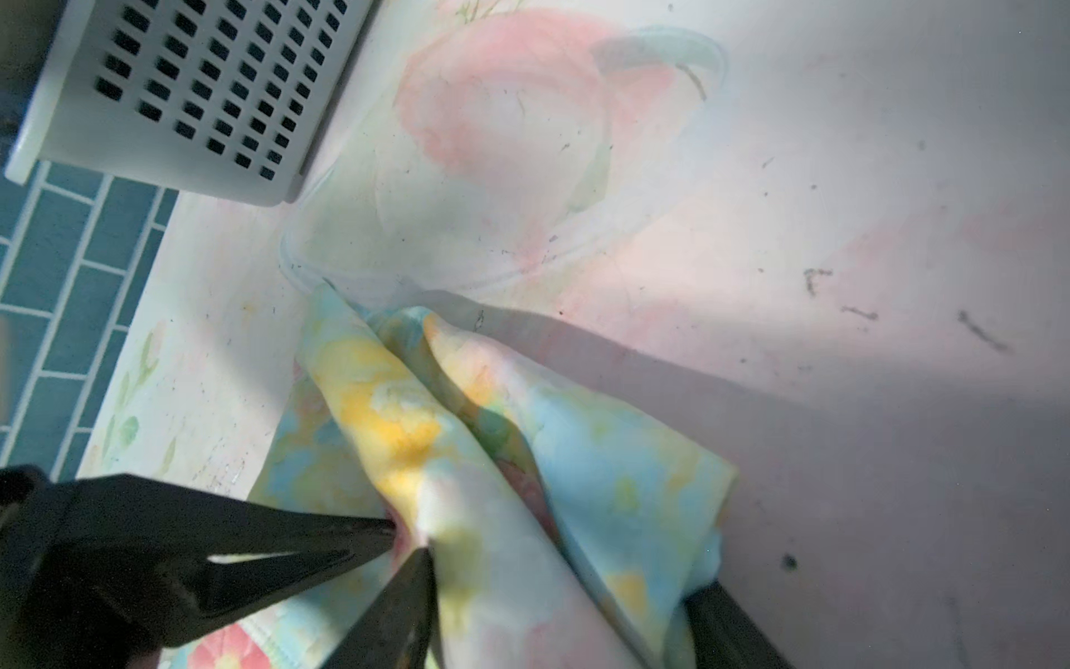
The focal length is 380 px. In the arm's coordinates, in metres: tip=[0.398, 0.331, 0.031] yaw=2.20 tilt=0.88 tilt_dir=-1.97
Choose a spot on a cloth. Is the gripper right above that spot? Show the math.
Cloth: at (559, 500)
Spot straight below the gripper: (539, 564)
Error right in the image ≈ 0.008 m
Error up in the image ≈ 0.015 m
Image right, in the arm's axes = (cos(yaw), sin(yaw)) = (cos(2.20), sin(2.20)) = (-0.589, 0.808)
Image up, in the arm's axes = (-sin(yaw), cos(yaw)) = (-0.808, -0.589)
Move = error right * image right + error up * image up = 0.008 * (-0.589, 0.808) + 0.015 * (-0.808, -0.589) = (-0.017, -0.002) m
Goal = tip + move = (0.398, 0.331) + (-0.017, -0.002) = (0.381, 0.329) m
Length of the move = sqrt((-0.017)^2 + (-0.002)^2) = 0.017 m
Lined up (within 0.02 m)? 0.017 < 0.02, so yes
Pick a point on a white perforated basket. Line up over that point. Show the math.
White perforated basket: at (184, 91)
Spot straight below the gripper: (539, 564)
Error right in the image ≈ -0.177 m
Error up in the image ≈ 0.189 m
Image right, in the arm's axes = (cos(yaw), sin(yaw)) = (cos(2.20), sin(2.20)) = (-0.589, 0.808)
Image up, in the arm's axes = (-sin(yaw), cos(yaw)) = (-0.808, -0.589)
Move = error right * image right + error up * image up = -0.177 * (-0.589, 0.808) + 0.189 * (-0.808, -0.589) = (-0.048, -0.254) m
Goal = tip + move = (0.398, 0.331) + (-0.048, -0.254) = (0.350, 0.077) m
Length of the move = sqrt((-0.048)^2 + (-0.254)^2) = 0.258 m
Lined up before the move (within 0.02 m)? 0.258 >= 0.02, so no
